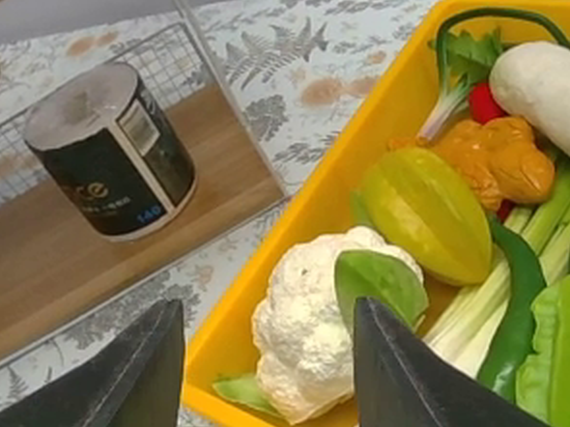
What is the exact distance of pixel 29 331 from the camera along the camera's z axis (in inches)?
23.08

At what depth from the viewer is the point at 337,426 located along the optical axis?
42.7cm

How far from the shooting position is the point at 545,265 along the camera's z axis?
0.434m

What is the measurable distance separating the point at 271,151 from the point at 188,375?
0.255 m

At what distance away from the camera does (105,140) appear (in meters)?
0.546

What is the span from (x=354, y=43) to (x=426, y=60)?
14.9cm

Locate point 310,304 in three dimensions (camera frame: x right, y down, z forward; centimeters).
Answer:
(1.3, 4.8, 40.3)

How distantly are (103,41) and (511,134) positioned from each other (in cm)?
58.1

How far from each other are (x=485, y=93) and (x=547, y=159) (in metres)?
0.094

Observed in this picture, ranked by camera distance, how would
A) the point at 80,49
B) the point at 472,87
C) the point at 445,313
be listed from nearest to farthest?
the point at 445,313
the point at 472,87
the point at 80,49

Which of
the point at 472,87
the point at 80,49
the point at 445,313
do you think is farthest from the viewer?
the point at 80,49

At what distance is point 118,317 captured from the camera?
0.577m

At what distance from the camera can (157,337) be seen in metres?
0.118

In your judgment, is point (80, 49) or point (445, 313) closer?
point (445, 313)

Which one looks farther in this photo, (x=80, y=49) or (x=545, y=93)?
(x=80, y=49)

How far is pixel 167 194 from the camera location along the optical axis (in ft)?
1.957

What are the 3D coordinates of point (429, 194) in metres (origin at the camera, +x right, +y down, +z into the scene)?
(0.083, -0.011, 0.438)

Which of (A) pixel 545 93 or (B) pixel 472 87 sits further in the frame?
(B) pixel 472 87

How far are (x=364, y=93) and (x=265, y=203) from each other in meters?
0.140

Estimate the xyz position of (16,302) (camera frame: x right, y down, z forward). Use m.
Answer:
(-0.219, 0.073, 0.615)

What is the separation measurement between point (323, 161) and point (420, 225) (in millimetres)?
100

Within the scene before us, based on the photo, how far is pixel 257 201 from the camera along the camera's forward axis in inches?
23.10

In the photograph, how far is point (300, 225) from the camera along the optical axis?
491mm
